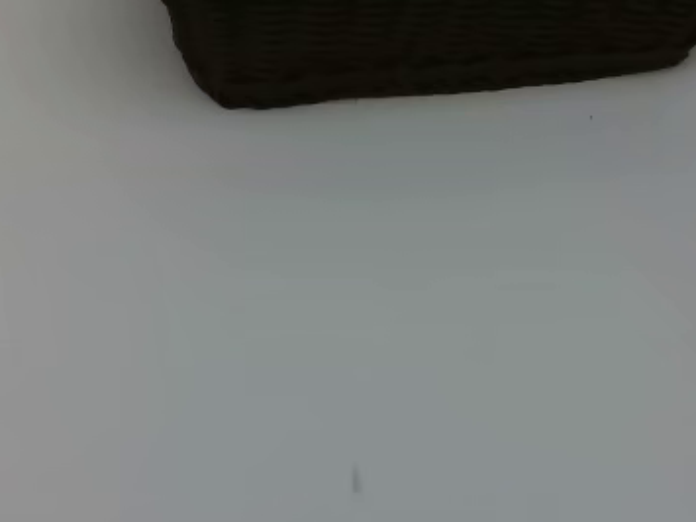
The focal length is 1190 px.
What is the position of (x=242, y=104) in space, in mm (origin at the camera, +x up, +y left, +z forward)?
(71, 48, 548)

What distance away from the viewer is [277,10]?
494mm

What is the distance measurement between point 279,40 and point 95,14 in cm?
12.9

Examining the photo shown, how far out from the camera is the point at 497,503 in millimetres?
420

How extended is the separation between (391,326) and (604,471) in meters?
0.101

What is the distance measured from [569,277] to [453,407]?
8.6cm

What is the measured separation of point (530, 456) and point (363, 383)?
0.225ft

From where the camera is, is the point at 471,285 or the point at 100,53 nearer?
the point at 471,285

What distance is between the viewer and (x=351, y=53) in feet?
1.733

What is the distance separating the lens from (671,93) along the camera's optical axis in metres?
0.580

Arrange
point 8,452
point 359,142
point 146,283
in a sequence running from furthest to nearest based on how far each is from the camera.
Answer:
1. point 359,142
2. point 146,283
3. point 8,452

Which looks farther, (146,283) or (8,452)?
(146,283)

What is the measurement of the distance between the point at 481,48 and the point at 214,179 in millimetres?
133

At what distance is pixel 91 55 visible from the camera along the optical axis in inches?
22.57

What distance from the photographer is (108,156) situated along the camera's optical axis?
20.83 inches

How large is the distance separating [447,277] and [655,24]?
6.31 inches

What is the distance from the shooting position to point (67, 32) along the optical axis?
584 millimetres

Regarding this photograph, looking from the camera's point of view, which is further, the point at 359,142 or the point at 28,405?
the point at 359,142

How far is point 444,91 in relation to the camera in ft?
1.851

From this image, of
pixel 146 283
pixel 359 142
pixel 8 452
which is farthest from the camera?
pixel 359 142

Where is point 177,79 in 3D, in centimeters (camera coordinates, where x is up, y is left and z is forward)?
(8.4, 8.0, 56.6)

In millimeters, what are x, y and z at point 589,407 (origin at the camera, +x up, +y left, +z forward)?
(-56, -92, 452)

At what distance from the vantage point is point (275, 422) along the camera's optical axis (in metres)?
0.439
